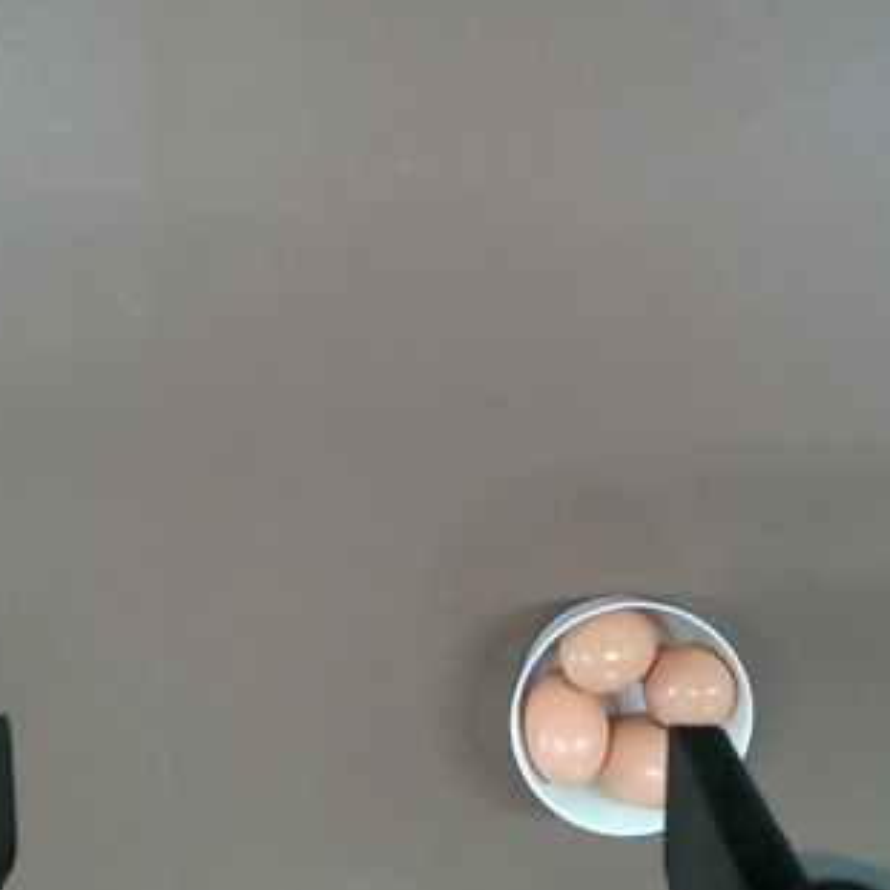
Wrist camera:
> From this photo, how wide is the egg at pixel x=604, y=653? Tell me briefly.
roughly 4.8 cm
